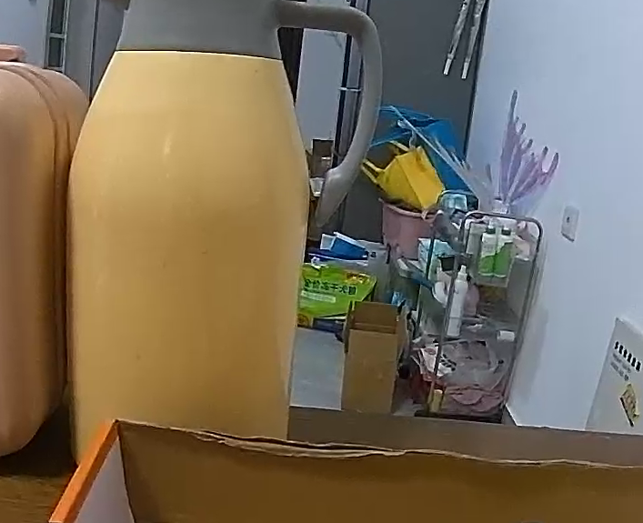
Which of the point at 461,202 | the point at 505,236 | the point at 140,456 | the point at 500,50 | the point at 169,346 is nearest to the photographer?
the point at 140,456

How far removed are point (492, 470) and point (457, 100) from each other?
271.5 cm

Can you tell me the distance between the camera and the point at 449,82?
2.851 metres

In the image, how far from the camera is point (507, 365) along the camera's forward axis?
6.766ft

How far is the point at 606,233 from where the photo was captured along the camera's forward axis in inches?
61.61

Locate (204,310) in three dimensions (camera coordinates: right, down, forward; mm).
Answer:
(-62, 25, 353)

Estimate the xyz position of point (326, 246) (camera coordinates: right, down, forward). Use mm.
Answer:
(23, -63, 2917)

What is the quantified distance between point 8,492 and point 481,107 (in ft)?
8.711

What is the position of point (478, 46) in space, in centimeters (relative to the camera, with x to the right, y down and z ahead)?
(67.7, -94.3, 280.1)

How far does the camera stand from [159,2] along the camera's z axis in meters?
0.332

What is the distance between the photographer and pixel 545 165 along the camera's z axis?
1998 mm

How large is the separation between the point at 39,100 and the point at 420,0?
2691 mm

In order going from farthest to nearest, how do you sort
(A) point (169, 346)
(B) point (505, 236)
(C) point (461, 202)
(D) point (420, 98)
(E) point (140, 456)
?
(D) point (420, 98) → (C) point (461, 202) → (B) point (505, 236) → (A) point (169, 346) → (E) point (140, 456)

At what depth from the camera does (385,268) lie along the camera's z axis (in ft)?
8.967

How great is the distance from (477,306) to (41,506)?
5.788 ft

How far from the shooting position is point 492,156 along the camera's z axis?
2525mm

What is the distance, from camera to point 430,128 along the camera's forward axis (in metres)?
2.505

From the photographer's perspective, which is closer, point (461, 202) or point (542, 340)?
point (542, 340)

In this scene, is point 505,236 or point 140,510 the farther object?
point 505,236

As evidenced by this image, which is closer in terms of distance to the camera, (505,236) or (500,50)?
(505,236)

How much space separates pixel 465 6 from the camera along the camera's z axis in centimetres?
275.8

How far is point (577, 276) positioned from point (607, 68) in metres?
0.552

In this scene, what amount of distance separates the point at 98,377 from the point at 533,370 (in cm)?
172.2
